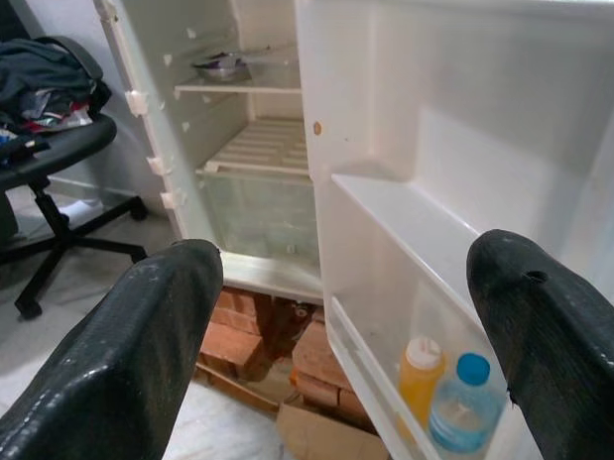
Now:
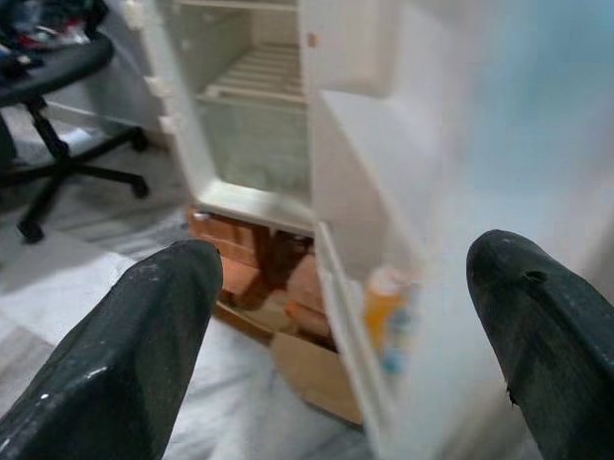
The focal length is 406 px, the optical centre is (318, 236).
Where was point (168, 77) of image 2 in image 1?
[168, 157]
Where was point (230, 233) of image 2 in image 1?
[231, 302]
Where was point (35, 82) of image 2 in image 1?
[40, 164]
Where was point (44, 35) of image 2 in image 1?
[51, 120]
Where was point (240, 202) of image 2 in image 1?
[241, 271]
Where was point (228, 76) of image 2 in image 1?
[226, 152]
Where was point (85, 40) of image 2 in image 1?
[89, 122]
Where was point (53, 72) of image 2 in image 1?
[57, 154]
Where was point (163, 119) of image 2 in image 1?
[164, 196]
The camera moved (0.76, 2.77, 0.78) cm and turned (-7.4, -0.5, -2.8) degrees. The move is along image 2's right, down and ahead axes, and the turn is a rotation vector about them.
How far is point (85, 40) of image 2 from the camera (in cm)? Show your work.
Match in image 1: (89, 122)
Lens distortion: small
With the camera's turn undone = (89, 122) rotated by (7.4, 0.5, 2.8) degrees = (90, 52)
Parallax in y = 52 − 40 = 12 px
Pixels from centre = 52 − 236 = -184 px
Depth = (focal length × move down − pixels from centre × move ahead) / parallax = (406 × 2.77 − (-184) × 0.78) / 12 = (1124.62 − (-143.52)) / 12 = 1268.14 / 12 = 105.7 cm
